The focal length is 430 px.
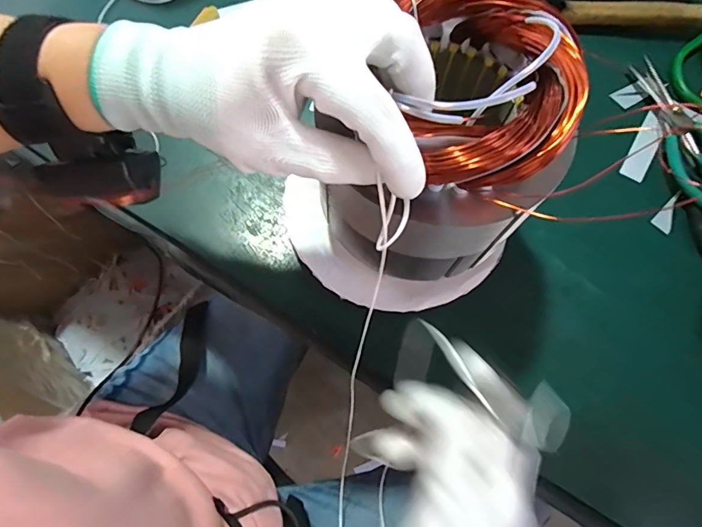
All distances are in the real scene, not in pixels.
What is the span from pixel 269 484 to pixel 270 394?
6.42 inches

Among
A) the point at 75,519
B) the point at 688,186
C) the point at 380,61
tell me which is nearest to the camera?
the point at 380,61

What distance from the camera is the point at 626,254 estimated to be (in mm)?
398

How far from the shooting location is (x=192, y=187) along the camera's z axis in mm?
406

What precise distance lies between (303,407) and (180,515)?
2.791 ft

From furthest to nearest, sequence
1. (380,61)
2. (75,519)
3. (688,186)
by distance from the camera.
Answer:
(688,186)
(75,519)
(380,61)

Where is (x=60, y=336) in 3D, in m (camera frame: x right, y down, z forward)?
(-0.652, 0.163, 0.968)

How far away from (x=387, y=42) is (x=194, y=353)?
0.47 m

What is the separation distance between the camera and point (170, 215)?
39.7cm

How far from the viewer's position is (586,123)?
460 millimetres

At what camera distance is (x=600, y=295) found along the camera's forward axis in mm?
390

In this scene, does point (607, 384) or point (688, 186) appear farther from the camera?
point (688, 186)

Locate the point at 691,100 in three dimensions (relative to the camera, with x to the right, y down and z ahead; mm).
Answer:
(359, -173, 460)

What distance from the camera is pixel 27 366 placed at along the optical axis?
0.78m

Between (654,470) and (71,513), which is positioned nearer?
(71,513)

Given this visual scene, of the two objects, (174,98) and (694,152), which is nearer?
(174,98)

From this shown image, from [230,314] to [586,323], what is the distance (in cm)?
42.9

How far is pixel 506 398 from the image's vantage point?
0.918 ft

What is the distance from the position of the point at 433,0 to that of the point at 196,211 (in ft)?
0.87

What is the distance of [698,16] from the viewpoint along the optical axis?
1.548 ft

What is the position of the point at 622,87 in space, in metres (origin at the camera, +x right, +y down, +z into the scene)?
(0.288, -0.189, 0.463)

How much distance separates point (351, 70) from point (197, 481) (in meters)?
0.36

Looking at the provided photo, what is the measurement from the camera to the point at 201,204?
402mm
